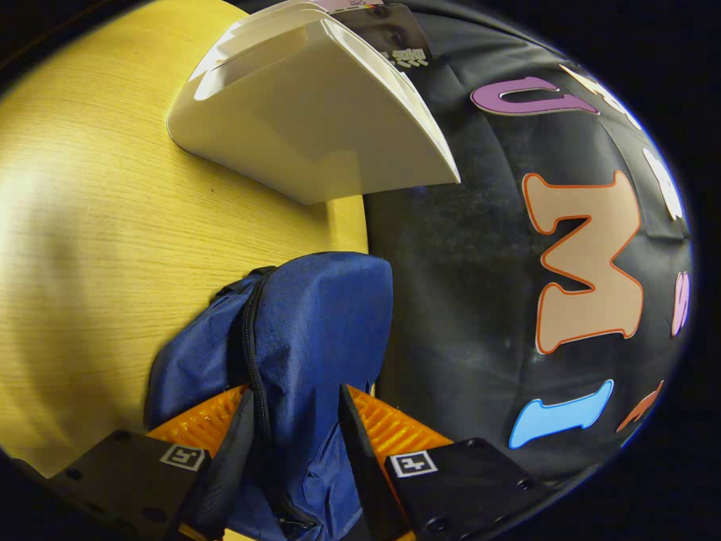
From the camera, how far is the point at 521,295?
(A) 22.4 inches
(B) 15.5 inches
(B) 15.5 inches
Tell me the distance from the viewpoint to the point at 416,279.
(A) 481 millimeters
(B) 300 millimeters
(A) 481 millimeters
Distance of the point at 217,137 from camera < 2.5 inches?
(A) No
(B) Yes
(A) No
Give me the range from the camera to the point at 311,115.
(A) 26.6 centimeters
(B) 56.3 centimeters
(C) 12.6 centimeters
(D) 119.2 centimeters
(C) 12.6 centimeters
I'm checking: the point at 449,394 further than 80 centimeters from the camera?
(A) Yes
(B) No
(B) No
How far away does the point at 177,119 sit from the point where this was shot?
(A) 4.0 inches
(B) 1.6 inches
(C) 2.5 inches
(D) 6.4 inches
(A) 4.0 inches
